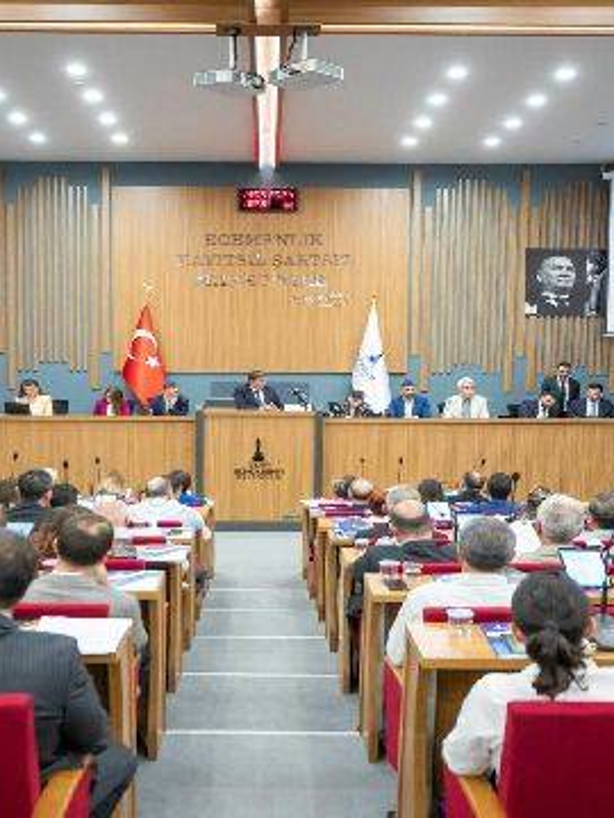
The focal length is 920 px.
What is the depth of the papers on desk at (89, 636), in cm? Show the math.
Edges: (30, 627), (133, 630)
Actual span ≈ 34.6 cm
Apparent span = √((133 − 30)² + (630 − 627)²) = 103 px
Distance from the camera = focal length × actual span ÷ apparent span = 920 × 34.6 ÷ 103 = 309.0 cm
